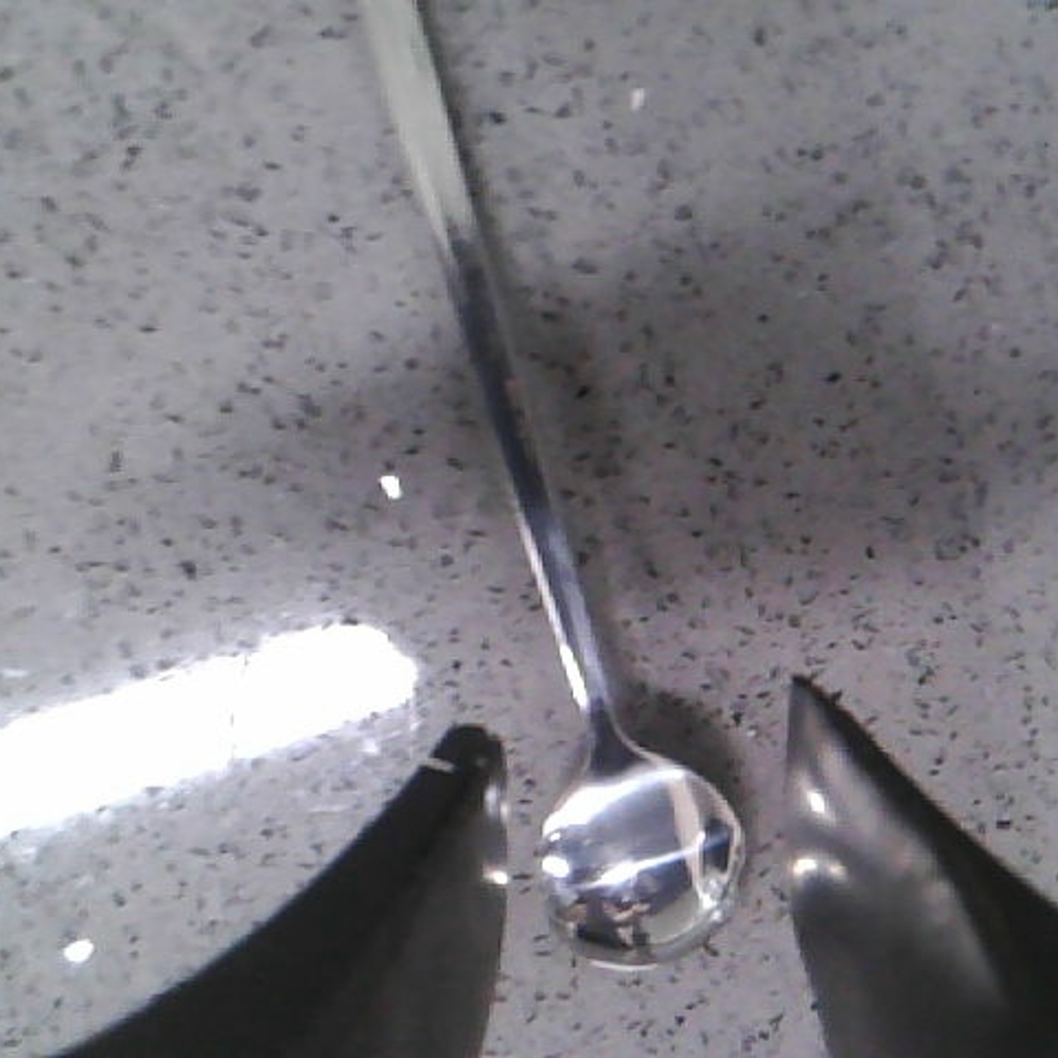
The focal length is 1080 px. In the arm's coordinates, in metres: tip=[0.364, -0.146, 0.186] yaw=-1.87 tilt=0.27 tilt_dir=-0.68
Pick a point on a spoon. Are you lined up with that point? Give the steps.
Spoon: pixel (598, 752)
Where the gripper would land: (611, 639)
Gap right in the picture ≈ -0.002 m
Gap up in the picture ≈ -0.020 m
Picture right, in the arm's axes = (cos(yaw), sin(yaw)) = (cos(-1.87), sin(-1.87)) = (-0.295, -0.956)
Picture up, in the arm's axes = (-sin(yaw), cos(yaw)) = (0.956, -0.295)
Move = gap right × picture right + gap up × picture up = -0.002 × (-0.295, -0.956) + (-0.020) × (0.956, -0.295) = (-0.019, 0.008) m
Target = tip + move = (0.364, -0.146) + (-0.019, 0.008) = (0.345, -0.138) m
Length of the move = √((-0.019)² + 0.008²) = 0.021 m
Lined up (within 0.02 m)? 0.021 ≥ 0.02, so no
